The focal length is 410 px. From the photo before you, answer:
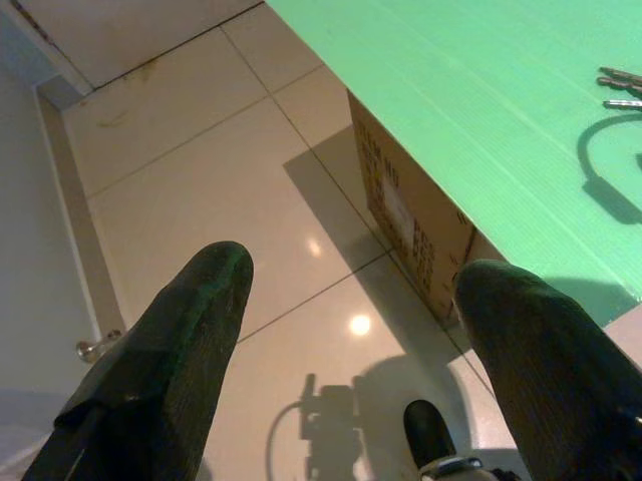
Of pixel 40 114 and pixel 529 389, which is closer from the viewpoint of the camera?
pixel 529 389

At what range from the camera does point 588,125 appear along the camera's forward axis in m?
0.258

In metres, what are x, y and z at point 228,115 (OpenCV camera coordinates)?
(-0.231, -0.312, 0.986)

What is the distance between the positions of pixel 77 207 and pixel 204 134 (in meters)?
0.333

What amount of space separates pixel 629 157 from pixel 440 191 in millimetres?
114

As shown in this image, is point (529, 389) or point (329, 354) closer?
point (529, 389)

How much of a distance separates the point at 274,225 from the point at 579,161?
66.5 centimetres

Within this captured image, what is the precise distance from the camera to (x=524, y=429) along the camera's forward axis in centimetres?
7.4

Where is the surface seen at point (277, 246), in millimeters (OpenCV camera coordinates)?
(-93, 7, 841)

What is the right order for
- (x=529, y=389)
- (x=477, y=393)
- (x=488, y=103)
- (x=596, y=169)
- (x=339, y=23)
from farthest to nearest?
1. (x=477, y=393)
2. (x=339, y=23)
3. (x=488, y=103)
4. (x=596, y=169)
5. (x=529, y=389)

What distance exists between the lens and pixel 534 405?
0.229 feet

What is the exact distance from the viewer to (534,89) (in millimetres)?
280

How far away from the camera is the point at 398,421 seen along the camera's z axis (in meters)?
0.671

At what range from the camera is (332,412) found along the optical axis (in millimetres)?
694

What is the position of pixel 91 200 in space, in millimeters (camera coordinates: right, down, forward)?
(-555, -101, 965)

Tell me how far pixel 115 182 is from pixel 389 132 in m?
0.878

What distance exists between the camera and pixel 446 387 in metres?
0.679

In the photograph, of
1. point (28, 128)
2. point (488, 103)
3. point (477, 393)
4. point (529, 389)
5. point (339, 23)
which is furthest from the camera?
point (28, 128)

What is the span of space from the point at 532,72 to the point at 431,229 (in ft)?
0.757

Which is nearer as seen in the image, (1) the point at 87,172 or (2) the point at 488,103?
(2) the point at 488,103

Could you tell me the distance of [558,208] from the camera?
0.237 metres

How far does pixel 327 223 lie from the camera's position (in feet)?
2.769

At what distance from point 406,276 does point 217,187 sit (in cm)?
46.3
